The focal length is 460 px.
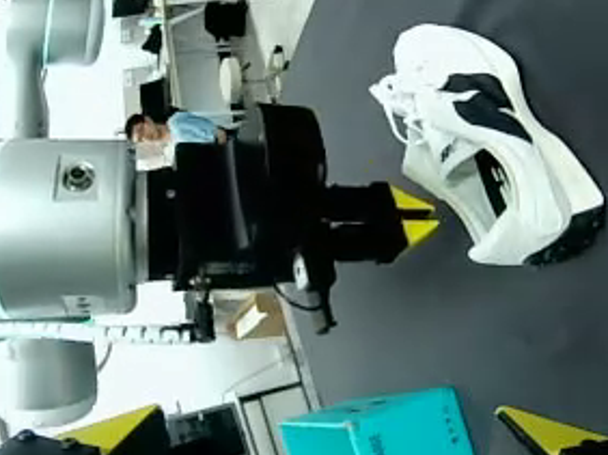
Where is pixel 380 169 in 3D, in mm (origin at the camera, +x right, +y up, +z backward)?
(109, 84, -645)

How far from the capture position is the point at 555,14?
0.320 m

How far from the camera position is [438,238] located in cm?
54.3

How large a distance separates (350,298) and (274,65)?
105.52 inches

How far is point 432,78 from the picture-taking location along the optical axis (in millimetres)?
402

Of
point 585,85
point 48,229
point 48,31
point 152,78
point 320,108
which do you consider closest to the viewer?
point 48,229

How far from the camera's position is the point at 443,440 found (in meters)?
0.513

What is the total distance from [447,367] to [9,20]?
32.11 inches

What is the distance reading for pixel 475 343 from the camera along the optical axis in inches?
19.61

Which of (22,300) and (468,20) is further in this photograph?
(468,20)

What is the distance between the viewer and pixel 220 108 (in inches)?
154.01

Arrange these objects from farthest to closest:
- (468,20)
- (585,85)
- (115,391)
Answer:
(115,391)
(468,20)
(585,85)

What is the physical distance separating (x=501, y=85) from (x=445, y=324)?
0.311 metres

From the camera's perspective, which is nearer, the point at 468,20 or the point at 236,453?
the point at 468,20

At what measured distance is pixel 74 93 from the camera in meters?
3.777

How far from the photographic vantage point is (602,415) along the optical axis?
325 mm

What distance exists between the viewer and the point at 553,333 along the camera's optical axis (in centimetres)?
38.3

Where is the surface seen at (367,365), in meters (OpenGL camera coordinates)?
(0.112, -0.247, -0.784)

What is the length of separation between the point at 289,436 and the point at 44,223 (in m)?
0.781

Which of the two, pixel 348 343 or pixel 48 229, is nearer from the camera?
pixel 48 229

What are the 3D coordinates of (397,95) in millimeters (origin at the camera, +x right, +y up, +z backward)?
(92, 131, -432)

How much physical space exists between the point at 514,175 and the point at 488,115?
2.45 inches

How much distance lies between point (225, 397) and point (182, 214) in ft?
10.647
